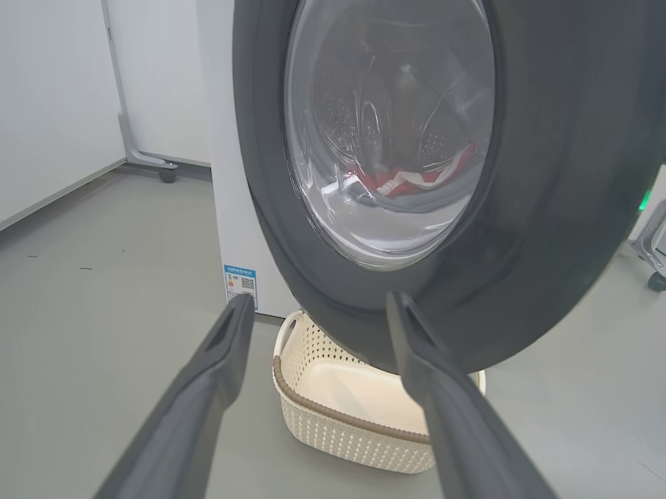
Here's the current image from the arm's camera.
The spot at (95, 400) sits 0.525 metres from the camera.
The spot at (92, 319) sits 0.670 metres from the camera.
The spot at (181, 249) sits 0.920 metres from the camera.
